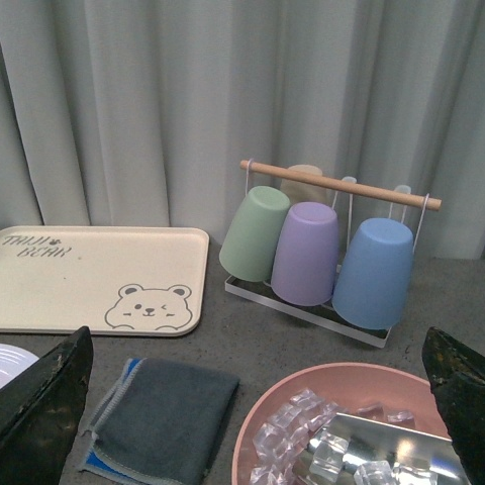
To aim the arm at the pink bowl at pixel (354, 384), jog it 11 centimeters to the right and 20 centimeters down.
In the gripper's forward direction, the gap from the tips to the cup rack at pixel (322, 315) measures 33 centimeters.
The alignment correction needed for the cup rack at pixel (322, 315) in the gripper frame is 13 centimeters to the right and 27 centimeters down.
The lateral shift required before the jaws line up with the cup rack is 13 centimeters to the right.
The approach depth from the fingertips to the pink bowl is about 16 centimeters.
